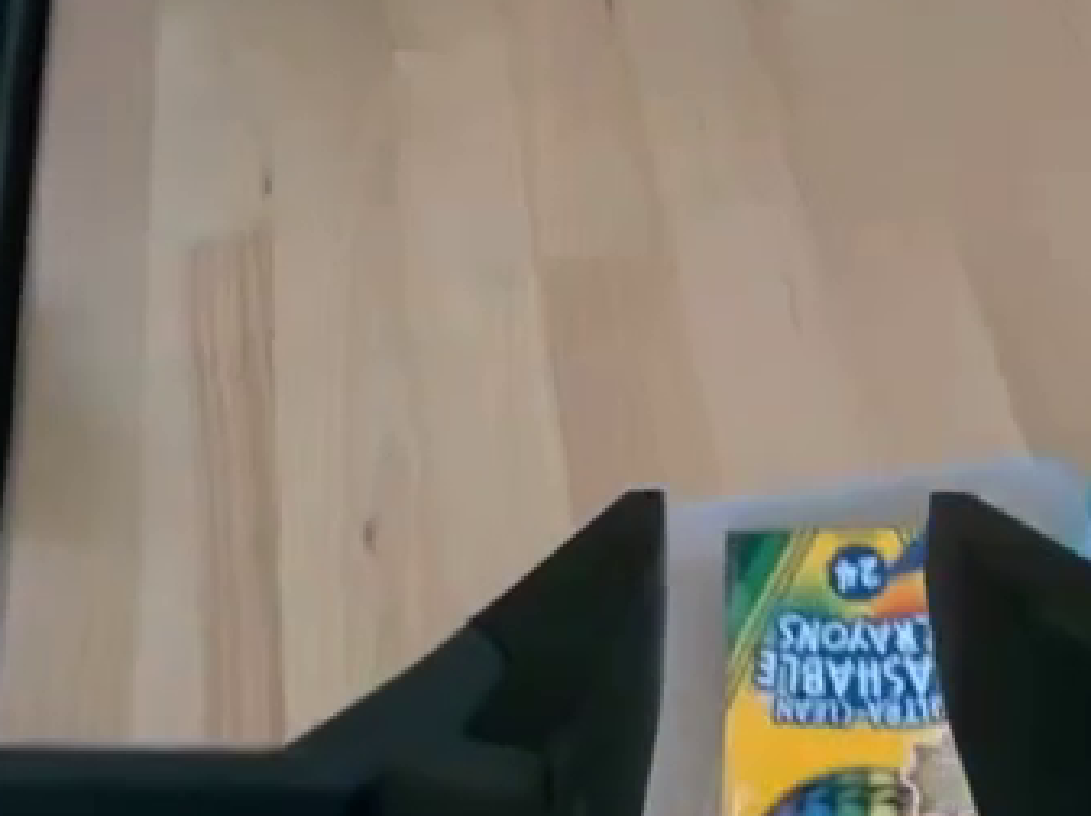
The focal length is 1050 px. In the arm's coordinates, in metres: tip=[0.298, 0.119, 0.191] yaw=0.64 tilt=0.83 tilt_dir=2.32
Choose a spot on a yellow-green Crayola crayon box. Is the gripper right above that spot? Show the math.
Yellow-green Crayola crayon box: pixel (843, 749)
Where the gripper would land: (812, 771)
Error right in the image ≈ 0.007 m
Error up in the image ≈ 0.005 m
Image right, in the arm's axes = (cos(yaw), sin(yaw)) = (cos(0.64), sin(0.64)) = (0.802, 0.597)
Image up, in the arm's axes = (-sin(yaw), cos(yaw)) = (-0.597, 0.802)
Move = error right × image right + error up × image up = 0.007 × (0.802, 0.597) + 0.005 × (-0.597, 0.802) = (0.003, 0.008) m
New position = tip + move = (0.298, 0.119) + (0.003, 0.008) = (0.301, 0.127) m
Length of the move = √(0.003² + 0.008²) = 0.009 m
Lined up (within 0.02 m)? 0.009 < 0.02, so yes
